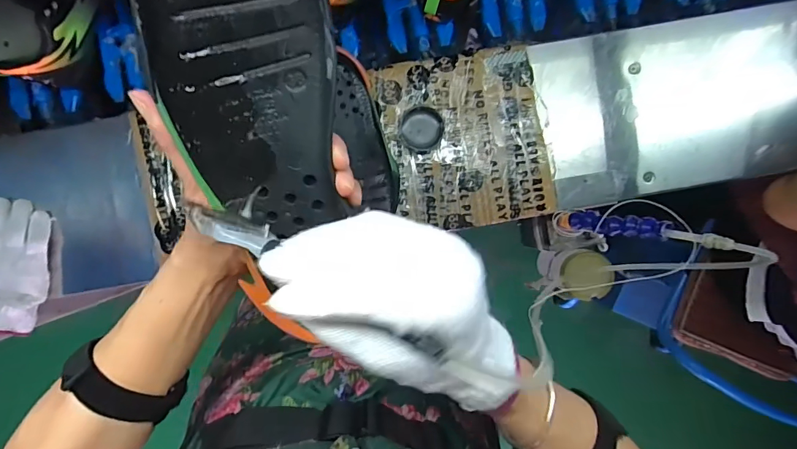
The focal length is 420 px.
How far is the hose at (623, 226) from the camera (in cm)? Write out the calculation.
Edge pixels: (560, 214), (674, 228)
Actual size ≈ 14.6 cm
Size in the image = √((674 - 560)² + (228 - 214)²) = 115 px
Distance from the camera = focal length × actual size / size in the image = 420 × 14.6 / 115 = 53.3 cm
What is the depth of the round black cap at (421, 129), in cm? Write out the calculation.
Edge pixels: (421, 106), (421, 153)
Actual size ≈ 6.5 cm
Size in the image = 153 - 106 = 47 px
Distance from the camera = focal length × actual size / size in the image = 420 × 6.5 / 47 = 58.1 cm
